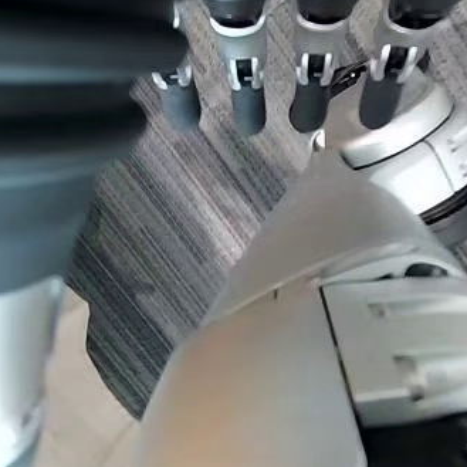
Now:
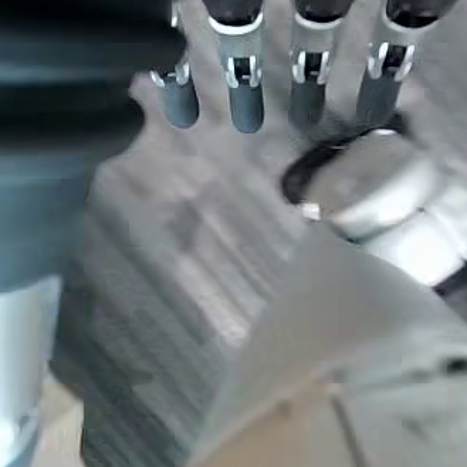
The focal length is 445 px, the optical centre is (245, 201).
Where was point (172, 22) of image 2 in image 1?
on the gripper
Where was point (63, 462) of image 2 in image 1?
[72, 355]
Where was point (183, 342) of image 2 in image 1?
[184, 259]
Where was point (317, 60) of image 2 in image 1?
on the gripper
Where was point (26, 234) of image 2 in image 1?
on the gripper
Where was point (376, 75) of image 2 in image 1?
on the gripper
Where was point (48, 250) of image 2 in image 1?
on the gripper
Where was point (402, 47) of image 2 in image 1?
on the gripper
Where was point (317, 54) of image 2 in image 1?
on the gripper
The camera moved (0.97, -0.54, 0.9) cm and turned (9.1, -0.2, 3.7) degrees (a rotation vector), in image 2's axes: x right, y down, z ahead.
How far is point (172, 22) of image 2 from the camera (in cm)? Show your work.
Match in image 1: it moves with the camera, so can't triangulate
Depth by eye ≈ 6.5 cm
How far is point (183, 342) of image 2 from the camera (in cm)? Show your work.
Match in image 1: (184, 259)
Lens distortion: small
With the camera's turn undone = (184, 259) rotated by (-9.1, 0.2, -3.7) degrees = (190, 337)
Disparity in x = 190 − 183 = 7 px, too small to triangulate
Depth by eye ≈ 72.2 cm
